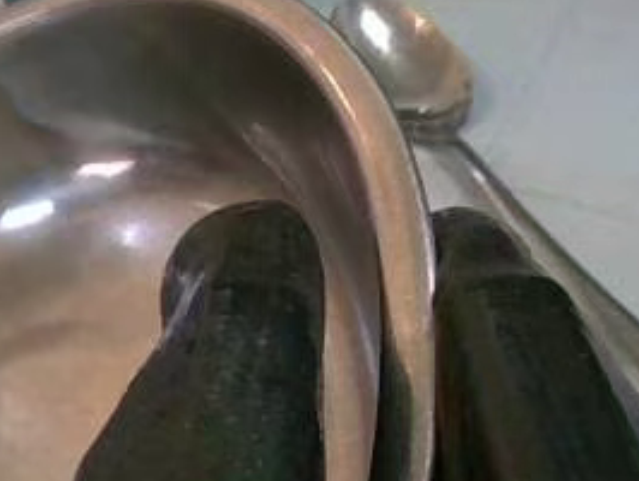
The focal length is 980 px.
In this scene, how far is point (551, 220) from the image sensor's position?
0.227 m

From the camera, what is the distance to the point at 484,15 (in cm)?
33.5

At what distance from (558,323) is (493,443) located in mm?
12

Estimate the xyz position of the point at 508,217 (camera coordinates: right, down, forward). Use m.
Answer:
(0.044, -0.006, 0.227)

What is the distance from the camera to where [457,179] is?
24.2 cm

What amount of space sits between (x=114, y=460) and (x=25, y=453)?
9.8 centimetres

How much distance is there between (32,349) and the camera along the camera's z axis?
16.3 cm

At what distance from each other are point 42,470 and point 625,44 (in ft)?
0.749

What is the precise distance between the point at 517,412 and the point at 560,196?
178 mm

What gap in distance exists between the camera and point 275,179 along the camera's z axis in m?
0.139

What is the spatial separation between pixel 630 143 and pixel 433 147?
0.051m

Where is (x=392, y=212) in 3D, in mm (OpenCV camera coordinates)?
(7, -3, 88)

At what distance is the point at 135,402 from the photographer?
0.220 ft

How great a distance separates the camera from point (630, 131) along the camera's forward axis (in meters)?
0.259

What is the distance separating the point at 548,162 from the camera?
24.8 centimetres

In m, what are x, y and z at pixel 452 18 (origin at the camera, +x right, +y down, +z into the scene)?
(0.046, -0.078, 0.335)

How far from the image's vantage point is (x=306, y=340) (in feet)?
0.238
